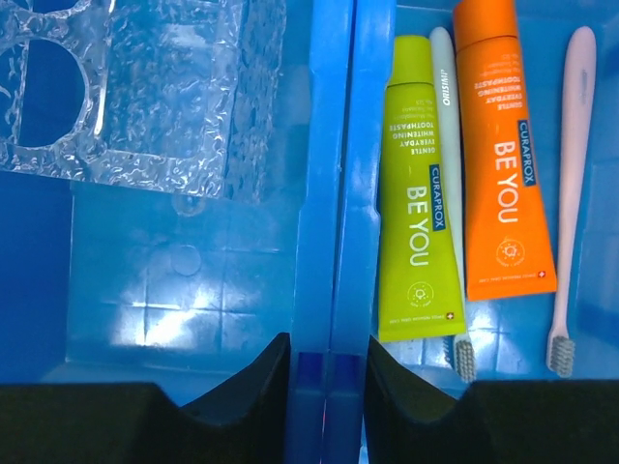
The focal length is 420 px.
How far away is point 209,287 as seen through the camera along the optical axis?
0.733 ft

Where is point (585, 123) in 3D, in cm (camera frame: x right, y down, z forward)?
(14.4, -5.7, 21.1)

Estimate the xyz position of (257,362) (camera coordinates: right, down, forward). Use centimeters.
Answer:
(-1.3, 3.4, 11.0)

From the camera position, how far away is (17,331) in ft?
0.641

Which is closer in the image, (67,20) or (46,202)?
(67,20)

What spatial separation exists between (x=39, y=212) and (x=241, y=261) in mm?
96

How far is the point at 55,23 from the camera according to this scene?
0.144 meters

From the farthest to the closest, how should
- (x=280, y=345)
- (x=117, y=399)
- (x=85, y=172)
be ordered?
(x=85, y=172), (x=280, y=345), (x=117, y=399)

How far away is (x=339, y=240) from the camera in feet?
0.327

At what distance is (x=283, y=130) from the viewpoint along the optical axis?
21.7 centimetres

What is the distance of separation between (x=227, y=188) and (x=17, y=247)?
0.109 meters

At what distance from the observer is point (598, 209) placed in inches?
8.23

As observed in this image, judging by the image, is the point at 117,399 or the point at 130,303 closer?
the point at 117,399

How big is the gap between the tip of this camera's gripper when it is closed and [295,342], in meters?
0.045

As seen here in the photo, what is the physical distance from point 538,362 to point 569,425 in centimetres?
22.7

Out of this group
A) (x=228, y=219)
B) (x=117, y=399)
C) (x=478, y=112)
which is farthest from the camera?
(x=228, y=219)

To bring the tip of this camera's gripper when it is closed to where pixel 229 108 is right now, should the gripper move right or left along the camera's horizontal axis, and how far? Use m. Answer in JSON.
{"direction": "left", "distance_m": 0.032}

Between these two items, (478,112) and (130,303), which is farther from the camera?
(130,303)

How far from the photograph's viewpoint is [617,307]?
0.190 meters

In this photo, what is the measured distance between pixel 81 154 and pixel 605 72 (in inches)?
9.79

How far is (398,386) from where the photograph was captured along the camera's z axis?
8.8 centimetres

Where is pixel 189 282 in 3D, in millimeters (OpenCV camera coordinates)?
(-63, 27, 223)

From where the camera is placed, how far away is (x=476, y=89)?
19.9 centimetres

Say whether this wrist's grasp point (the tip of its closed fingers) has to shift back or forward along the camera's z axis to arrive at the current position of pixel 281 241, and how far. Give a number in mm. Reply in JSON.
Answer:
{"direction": "forward", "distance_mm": 75}

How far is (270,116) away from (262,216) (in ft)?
0.165

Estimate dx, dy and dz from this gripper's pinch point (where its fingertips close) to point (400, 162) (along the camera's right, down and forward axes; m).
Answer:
(0.038, -0.071, 0.054)

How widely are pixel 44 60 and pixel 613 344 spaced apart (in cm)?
26.9
